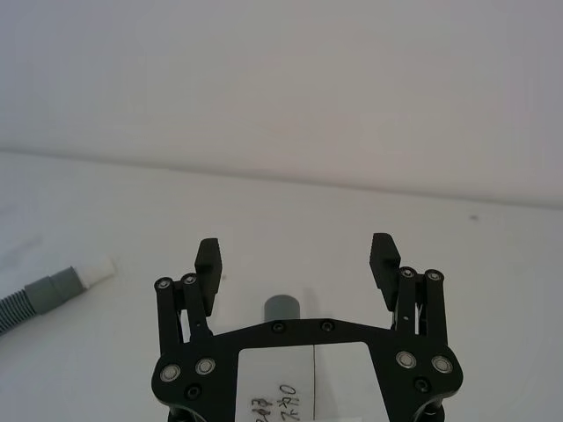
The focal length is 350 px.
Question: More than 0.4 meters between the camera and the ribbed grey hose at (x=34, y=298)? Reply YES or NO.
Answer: NO

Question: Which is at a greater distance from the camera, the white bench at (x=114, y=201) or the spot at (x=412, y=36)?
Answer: white bench at (x=114, y=201)

